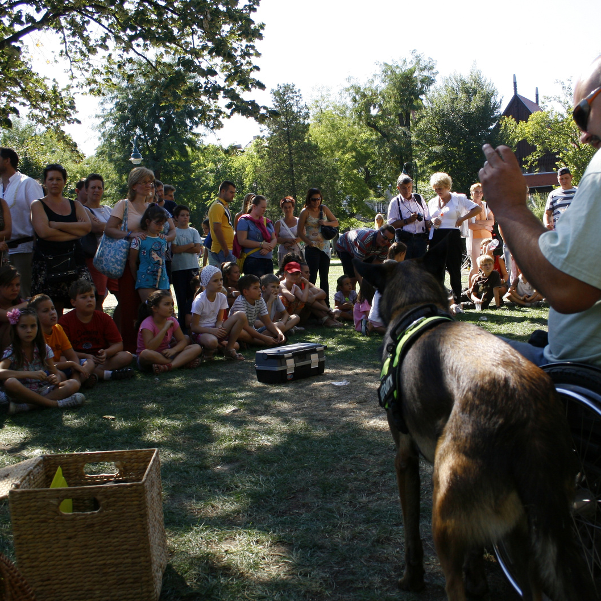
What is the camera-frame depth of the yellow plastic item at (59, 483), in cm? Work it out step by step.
Edges: (55, 472), (71, 512)
Actual size across the line of sight ≈ 19.7 cm
Size in the image = √((71 - 55)² + (512 - 472)²) = 43 px
Focal length ≈ 580 px
Distance = focal length · actual size / size in the image = 580 · 19.7 / 43 = 265.7 cm
